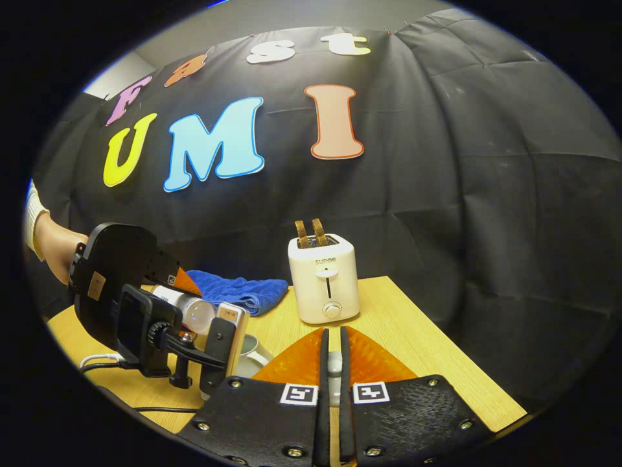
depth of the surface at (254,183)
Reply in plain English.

Around 0.552 m.

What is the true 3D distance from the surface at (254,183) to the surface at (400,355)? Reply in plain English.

Approximately 0.560 m.

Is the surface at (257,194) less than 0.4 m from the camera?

no

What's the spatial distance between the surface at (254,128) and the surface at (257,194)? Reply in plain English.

Somewhere around 0.235 m.

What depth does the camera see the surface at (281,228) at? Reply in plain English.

The camera is 0.577 m from the surface at (281,228).

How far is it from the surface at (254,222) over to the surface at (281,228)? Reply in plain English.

Looks like 0.081 m.

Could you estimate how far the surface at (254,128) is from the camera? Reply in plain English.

Close to 0.527 m.

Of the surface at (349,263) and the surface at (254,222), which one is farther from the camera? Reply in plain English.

I'd go with the surface at (254,222).

